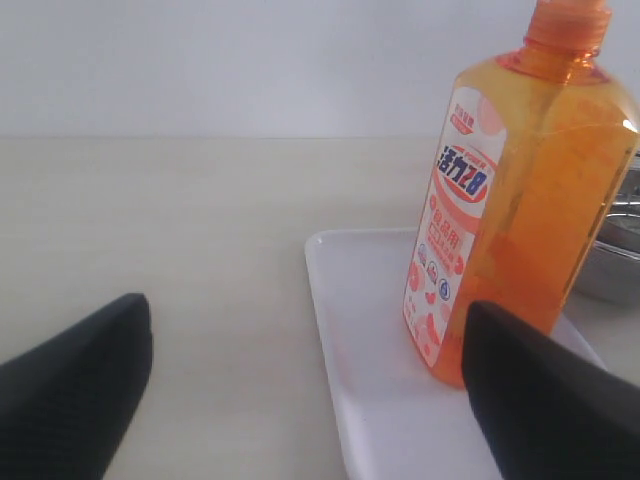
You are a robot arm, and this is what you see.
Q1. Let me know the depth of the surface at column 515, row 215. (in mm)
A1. 257 millimeters

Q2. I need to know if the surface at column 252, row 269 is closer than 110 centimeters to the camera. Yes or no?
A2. yes

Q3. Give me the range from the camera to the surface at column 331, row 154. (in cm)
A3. 67.0 centimeters

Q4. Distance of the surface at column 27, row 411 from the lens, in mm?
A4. 69 millimeters

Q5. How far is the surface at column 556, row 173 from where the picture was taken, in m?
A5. 0.242 meters

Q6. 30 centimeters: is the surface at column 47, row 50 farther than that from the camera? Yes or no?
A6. yes

